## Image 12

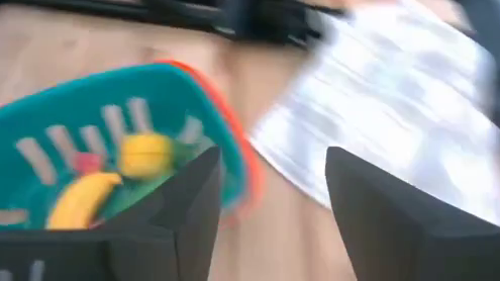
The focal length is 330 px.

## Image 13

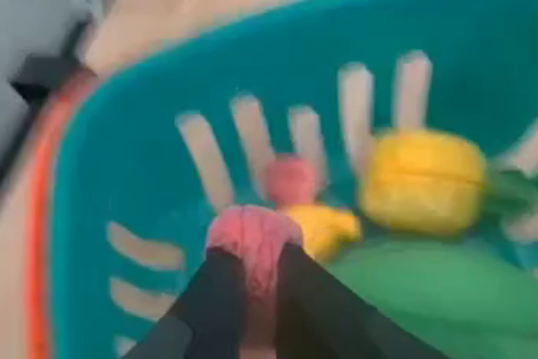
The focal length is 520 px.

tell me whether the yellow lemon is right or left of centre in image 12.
left

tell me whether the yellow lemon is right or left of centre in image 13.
right

